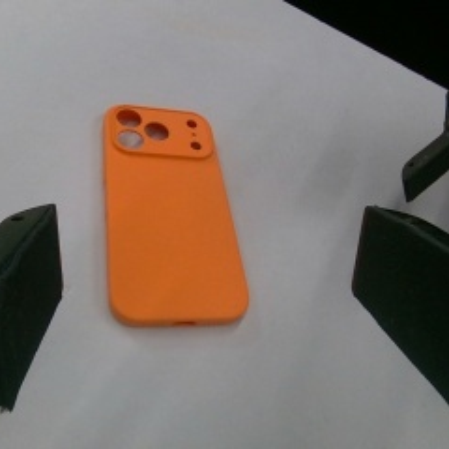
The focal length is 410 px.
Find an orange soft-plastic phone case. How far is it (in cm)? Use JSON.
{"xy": [176, 266], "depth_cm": 21.9}
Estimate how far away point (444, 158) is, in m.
0.230
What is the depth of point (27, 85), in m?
0.283
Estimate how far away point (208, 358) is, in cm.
20.7
